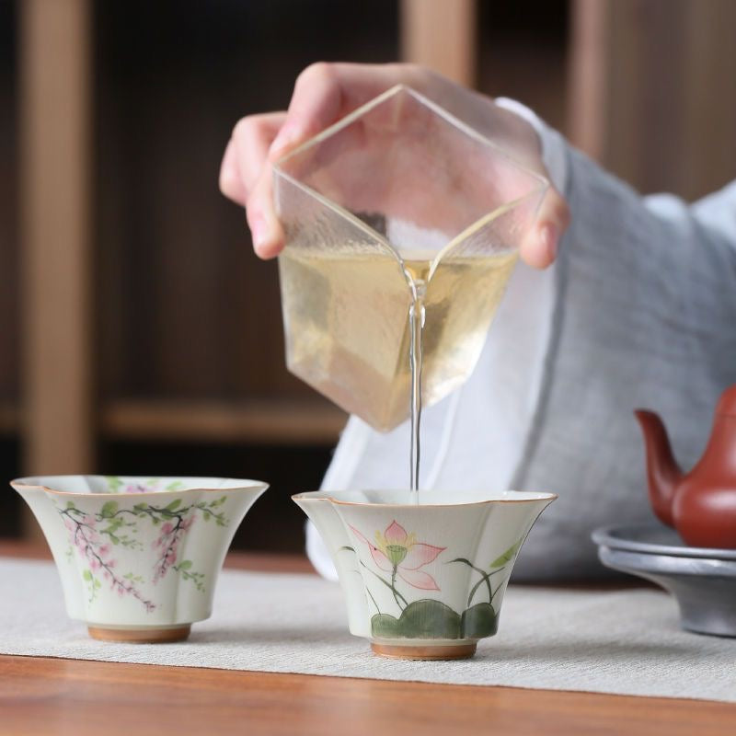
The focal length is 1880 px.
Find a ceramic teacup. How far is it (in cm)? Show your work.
Position in the image: (423, 564)
Edge pixels: (333, 560), (511, 564)
Apparent size = sqrt((511 - 333)^2 + (564 - 560)^2) = 178 px
Actual size: about 5.0 cm
Distance = focal length * actual size / apparent size = 1880 * 5.0 / 178 = 52.8 cm
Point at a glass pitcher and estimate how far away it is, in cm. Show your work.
Position in the image: (396, 251)
Edge pixels: (357, 414), (431, 102)
Apparent size = sqrt((431 - 357)^2 + (414 - 102)^2) = 321 px
Actual size: about 10.8 cm
Distance = focal length * actual size / apparent size = 1880 * 10.8 / 321 = 63.3 cm
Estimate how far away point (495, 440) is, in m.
0.727
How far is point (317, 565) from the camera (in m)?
0.734
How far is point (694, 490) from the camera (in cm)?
60.3
